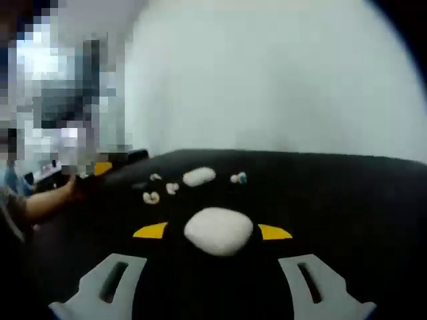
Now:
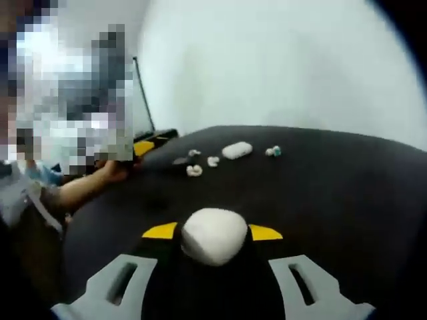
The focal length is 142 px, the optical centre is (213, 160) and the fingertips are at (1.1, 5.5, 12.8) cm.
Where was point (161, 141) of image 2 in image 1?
[119, 164]
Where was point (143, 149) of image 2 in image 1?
[102, 169]
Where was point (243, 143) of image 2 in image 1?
[205, 169]
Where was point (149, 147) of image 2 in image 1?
[108, 168]
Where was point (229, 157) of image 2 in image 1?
[189, 184]
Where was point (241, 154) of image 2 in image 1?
[203, 181]
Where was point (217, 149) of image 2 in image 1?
[178, 174]
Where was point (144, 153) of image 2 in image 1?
[102, 174]
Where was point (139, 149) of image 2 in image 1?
[99, 169]
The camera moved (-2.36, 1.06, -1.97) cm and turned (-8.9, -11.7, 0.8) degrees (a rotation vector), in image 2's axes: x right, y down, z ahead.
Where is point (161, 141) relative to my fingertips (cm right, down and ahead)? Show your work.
Same point in image 1: (119, 164)
Lens distortion: too large to triangulate
Depth by eye ≈ 31.7 cm
Right of the camera ≈ -12.2 cm
Down from the camera ≈ -4.5 cm
From the fingertips = (right, down, depth) − fingertips = (-12.2, -4.5, 31.7) − (1.1, 5.5, 12.8) = (-13.3, -10.0, 18.9) cm
Between the fingers? no
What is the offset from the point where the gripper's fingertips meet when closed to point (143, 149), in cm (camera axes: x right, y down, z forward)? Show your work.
Same point in image 1: (102, 169)
Lens distortion: too large to triangulate
Depth by eye ≈ 27.5 cm
Right of the camera ≈ -15.0 cm
Down from the camera ≈ -2.5 cm
From the fingertips = (right, down, depth) − fingertips = (-15.0, -2.5, 27.5) − (1.1, 5.5, 12.8) = (-16.1, -8.0, 14.7) cm
Between the fingers? no
